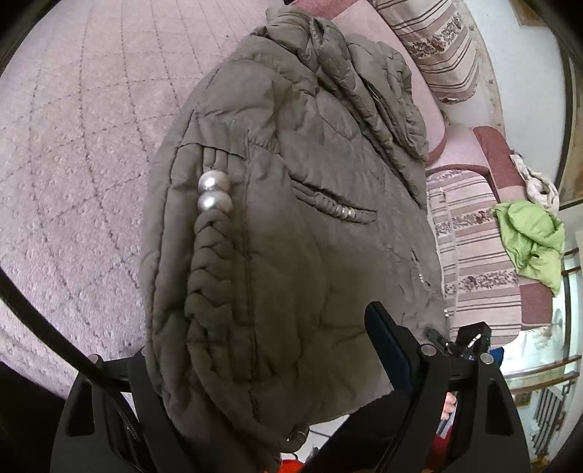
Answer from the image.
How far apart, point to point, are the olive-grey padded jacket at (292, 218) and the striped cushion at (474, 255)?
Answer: 84.4 cm.
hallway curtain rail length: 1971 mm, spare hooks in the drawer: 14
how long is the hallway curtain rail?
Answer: the hallway curtain rail is 1971 mm long.
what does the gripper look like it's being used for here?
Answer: it seems to be handling or folding a grey jacket laid out on a bed.
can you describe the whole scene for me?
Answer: a dark grey jacket is spread out on a pinkish quilted bed, with black gripper fingers reaching in from the bottom. striped cushions sit along the top and right, and there's a crumpled green item near the right edge. part of someone's hand holding a dark device shows at the lower right.
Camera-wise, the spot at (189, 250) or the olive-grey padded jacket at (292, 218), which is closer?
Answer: The spot at (189, 250).
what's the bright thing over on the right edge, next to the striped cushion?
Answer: a crumpled light green cloth or bag
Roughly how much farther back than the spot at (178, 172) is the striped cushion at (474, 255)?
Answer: 53.9 cm.
